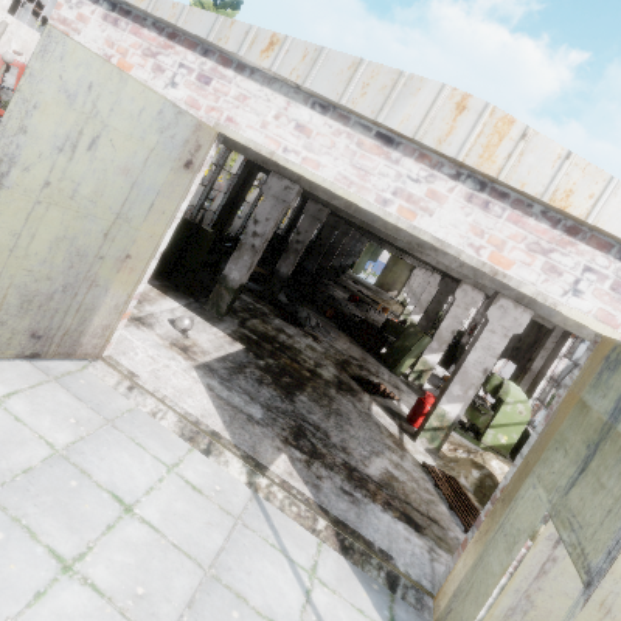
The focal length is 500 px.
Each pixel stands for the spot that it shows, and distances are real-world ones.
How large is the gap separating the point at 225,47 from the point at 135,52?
5.13 feet

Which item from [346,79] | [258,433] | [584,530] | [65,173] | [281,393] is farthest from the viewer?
[281,393]

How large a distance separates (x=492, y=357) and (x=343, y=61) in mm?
7944

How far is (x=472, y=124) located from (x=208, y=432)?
5467 millimetres

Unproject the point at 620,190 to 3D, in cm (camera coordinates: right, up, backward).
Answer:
(347, 141, -590)

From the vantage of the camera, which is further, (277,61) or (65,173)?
(277,61)

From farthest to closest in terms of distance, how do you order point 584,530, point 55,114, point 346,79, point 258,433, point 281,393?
point 281,393 → point 258,433 → point 346,79 → point 55,114 → point 584,530

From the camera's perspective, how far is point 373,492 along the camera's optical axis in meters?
8.74

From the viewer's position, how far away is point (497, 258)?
6.41m

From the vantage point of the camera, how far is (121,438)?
6.26 metres

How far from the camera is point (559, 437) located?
593 centimetres

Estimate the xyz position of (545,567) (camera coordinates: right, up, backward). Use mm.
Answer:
(2182, -2366, -5389)

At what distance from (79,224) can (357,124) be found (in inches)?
151

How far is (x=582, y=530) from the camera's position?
450 cm

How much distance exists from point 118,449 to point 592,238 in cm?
618

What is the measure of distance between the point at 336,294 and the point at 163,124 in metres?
24.4

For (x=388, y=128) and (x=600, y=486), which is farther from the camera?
(x=388, y=128)

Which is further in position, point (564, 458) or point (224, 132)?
point (224, 132)

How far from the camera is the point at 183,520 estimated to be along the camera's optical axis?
5.66 meters

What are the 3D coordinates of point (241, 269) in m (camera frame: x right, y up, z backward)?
(-1.79, 1.10, -12.56)

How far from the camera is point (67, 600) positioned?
409cm

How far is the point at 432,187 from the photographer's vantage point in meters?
6.43

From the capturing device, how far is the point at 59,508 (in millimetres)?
4788
